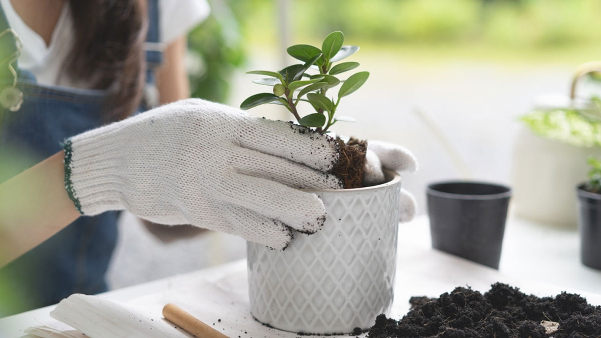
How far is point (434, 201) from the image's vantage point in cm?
68

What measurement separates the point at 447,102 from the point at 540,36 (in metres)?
0.96

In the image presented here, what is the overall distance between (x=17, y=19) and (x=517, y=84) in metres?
4.79

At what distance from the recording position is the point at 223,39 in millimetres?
2105

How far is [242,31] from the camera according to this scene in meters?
2.29

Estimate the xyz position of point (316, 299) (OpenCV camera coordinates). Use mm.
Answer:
(16, 126, 473)

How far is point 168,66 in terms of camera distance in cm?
107

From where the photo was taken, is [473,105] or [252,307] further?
[473,105]

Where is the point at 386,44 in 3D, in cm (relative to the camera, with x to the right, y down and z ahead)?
(72, -103, 409)

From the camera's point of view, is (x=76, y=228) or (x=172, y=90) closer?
(x=76, y=228)

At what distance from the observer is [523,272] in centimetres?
70

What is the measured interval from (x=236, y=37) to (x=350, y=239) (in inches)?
72.4

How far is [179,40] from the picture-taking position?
108 centimetres

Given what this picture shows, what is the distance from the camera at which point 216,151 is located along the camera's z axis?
45 centimetres

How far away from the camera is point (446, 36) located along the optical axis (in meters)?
4.26

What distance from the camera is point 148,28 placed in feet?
3.01

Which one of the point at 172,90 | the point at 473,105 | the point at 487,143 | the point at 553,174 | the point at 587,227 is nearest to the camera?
the point at 587,227

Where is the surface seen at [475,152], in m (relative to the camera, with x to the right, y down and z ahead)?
(1.28, -0.12, 3.59)

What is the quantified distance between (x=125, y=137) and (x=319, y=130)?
198mm

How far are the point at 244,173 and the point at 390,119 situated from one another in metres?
3.83

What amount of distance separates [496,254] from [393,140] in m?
3.17

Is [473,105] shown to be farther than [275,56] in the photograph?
Yes

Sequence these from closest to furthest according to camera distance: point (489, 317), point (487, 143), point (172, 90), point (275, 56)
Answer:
point (489, 317) < point (172, 90) < point (275, 56) < point (487, 143)
